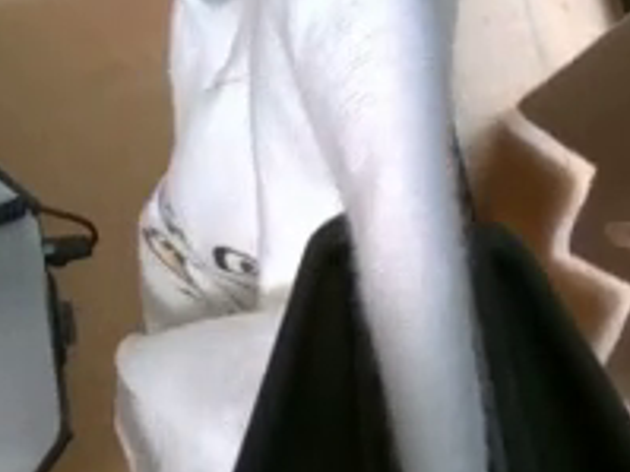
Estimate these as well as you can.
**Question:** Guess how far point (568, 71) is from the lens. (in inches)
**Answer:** roughly 46.0 inches

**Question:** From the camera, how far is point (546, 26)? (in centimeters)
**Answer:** roughly 140.2 centimeters

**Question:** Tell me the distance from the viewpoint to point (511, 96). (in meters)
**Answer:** roughly 1.385 meters

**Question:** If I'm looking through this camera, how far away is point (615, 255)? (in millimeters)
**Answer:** roughly 1268 millimeters

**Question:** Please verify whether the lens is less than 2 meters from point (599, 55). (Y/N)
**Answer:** Y

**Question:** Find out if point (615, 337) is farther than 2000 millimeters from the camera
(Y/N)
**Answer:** N

